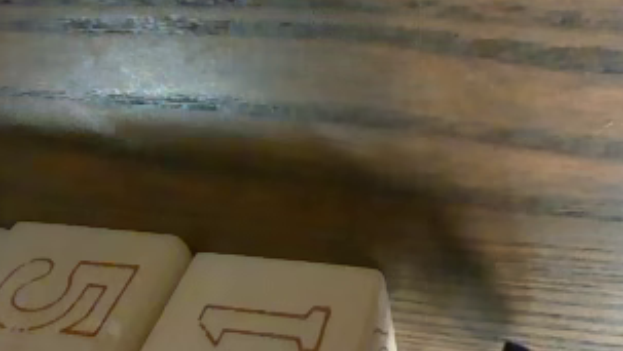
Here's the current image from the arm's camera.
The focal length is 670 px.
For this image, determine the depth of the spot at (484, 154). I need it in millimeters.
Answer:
Roughly 77 mm
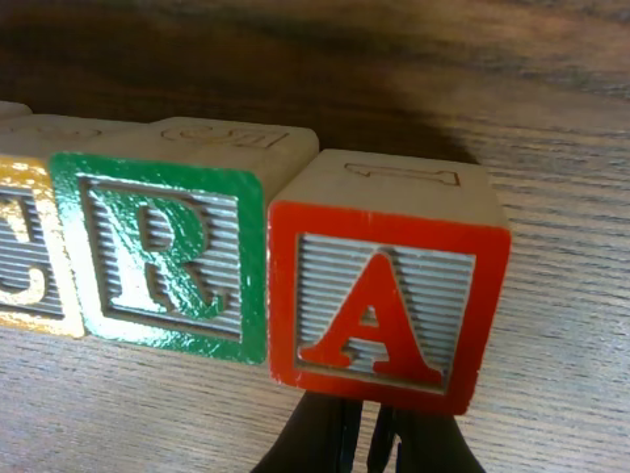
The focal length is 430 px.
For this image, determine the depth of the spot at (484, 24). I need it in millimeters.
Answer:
Roughly 66 mm
